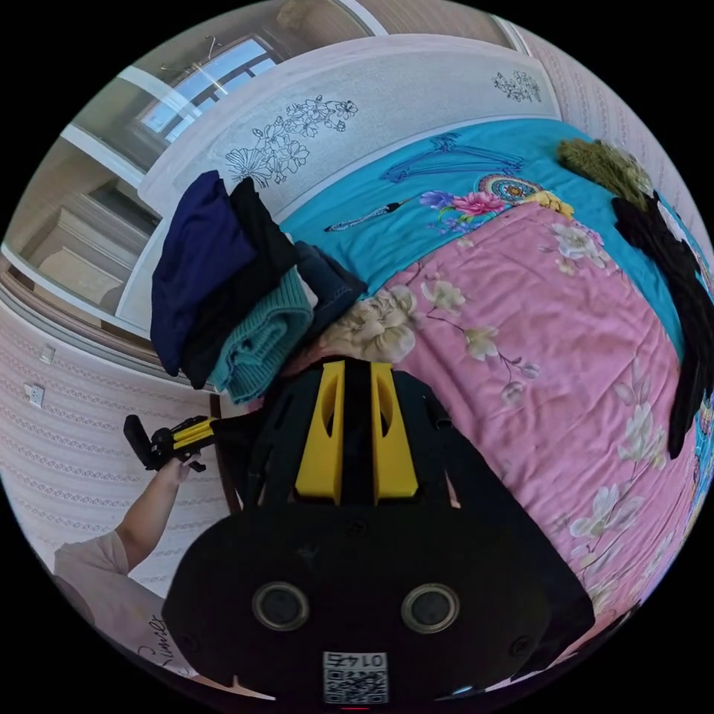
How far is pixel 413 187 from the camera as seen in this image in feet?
1.58

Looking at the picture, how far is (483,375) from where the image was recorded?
0.28 meters

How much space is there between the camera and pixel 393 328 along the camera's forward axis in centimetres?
36.5

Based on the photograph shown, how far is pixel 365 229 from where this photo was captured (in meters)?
0.49

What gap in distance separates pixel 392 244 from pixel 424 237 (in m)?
0.08

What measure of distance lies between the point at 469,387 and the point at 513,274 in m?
0.23

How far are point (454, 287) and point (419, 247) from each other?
0.459 feet

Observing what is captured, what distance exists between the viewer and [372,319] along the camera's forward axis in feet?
1.27

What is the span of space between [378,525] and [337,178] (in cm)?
85.9

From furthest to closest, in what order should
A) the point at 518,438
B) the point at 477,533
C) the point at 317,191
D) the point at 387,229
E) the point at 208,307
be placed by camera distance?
the point at 317,191 > the point at 387,229 > the point at 208,307 > the point at 518,438 > the point at 477,533

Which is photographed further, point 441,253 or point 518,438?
point 441,253

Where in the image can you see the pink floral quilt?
(550, 357)

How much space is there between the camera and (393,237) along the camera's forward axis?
447 mm

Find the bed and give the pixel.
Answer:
[416, 215]

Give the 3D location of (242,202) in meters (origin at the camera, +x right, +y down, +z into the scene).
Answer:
(-0.182, -0.256, 0.240)

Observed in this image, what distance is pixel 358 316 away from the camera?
401 mm

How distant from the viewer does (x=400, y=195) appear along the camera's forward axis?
48.7 cm

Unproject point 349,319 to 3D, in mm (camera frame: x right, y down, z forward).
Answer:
(-19, -90, 405)

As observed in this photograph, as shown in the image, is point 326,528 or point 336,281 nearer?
point 326,528
